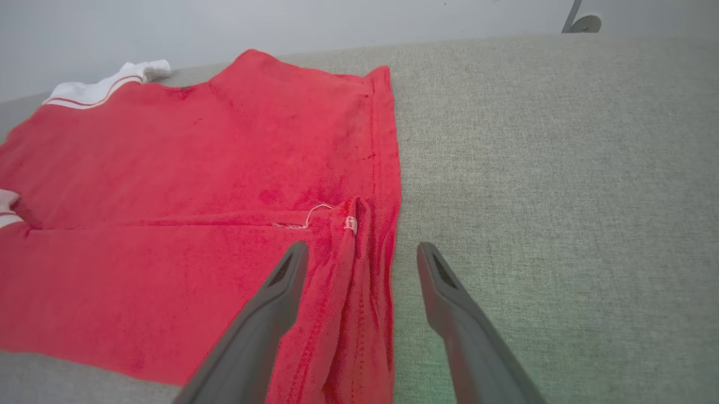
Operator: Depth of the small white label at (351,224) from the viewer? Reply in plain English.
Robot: The camera is 150 mm from the small white label at (351,224).
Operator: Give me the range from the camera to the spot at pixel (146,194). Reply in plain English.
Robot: Around 197 mm.
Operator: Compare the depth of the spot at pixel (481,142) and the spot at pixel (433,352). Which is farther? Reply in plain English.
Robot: My answer is the spot at pixel (481,142).
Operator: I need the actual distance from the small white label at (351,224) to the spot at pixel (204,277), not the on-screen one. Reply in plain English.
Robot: About 89 mm, straight-line.
